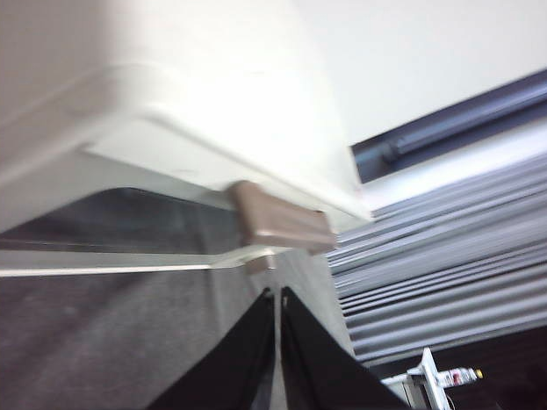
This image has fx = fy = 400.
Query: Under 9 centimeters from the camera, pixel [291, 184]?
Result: No.
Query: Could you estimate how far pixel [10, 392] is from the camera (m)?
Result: 0.244
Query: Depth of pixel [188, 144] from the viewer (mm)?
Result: 134
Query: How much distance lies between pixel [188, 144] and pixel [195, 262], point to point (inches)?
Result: 10.8
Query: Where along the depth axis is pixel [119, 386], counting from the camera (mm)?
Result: 317
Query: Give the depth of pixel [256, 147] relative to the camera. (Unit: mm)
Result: 165
